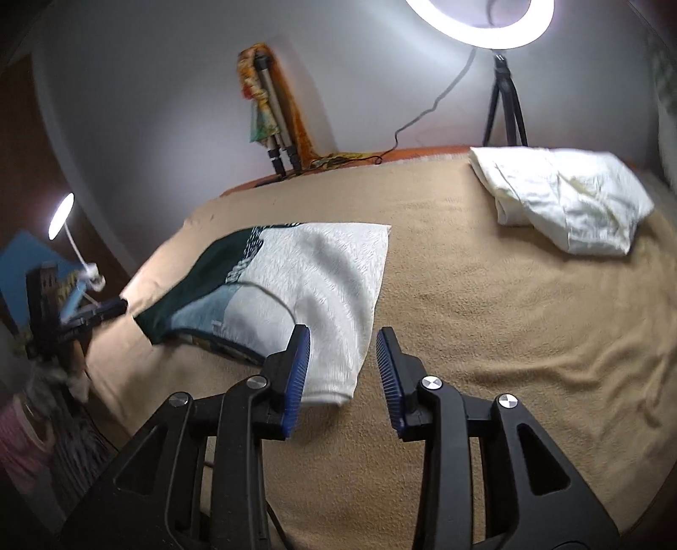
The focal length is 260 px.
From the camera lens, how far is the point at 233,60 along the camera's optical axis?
45.1 cm

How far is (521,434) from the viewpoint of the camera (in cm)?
5.0

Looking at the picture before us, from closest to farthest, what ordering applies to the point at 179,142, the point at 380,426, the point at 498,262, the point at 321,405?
the point at 380,426 < the point at 321,405 < the point at 498,262 < the point at 179,142

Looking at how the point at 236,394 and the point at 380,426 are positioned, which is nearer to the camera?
the point at 236,394

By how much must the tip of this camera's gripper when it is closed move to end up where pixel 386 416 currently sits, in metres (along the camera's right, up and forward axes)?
(0.030, -0.061, 0.022)

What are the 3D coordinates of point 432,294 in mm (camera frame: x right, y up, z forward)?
(81, -23, 217)

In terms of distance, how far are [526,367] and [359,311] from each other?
13.8 centimetres

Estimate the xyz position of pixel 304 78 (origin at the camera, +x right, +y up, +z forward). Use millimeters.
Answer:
(-78, 424, 466)

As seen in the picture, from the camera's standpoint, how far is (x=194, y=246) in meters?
0.467

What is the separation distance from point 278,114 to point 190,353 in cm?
50.3

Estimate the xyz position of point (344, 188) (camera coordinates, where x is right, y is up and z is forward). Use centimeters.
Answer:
(0.7, 13.6, 43.3)

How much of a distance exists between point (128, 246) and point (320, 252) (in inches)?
64.08

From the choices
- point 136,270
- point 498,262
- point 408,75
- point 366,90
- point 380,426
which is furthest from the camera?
point 136,270

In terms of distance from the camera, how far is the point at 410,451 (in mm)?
127

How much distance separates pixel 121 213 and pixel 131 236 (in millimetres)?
165

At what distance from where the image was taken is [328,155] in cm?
58.5

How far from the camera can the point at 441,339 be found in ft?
0.595

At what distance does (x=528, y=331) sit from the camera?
15.6 centimetres

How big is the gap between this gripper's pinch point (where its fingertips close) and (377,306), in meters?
0.102

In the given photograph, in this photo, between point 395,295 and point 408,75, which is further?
point 408,75

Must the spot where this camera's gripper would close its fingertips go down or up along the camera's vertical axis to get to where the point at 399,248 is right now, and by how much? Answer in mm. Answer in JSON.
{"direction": "up", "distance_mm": 58}

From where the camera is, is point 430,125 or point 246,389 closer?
point 246,389

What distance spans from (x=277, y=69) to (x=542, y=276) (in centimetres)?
59.5

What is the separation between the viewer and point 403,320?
0.206 metres

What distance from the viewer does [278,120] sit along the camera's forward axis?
50.3 cm

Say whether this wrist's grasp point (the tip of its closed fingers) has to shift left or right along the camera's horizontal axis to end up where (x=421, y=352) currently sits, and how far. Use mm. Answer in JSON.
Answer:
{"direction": "right", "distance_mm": 59}

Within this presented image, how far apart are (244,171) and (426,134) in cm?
50.8
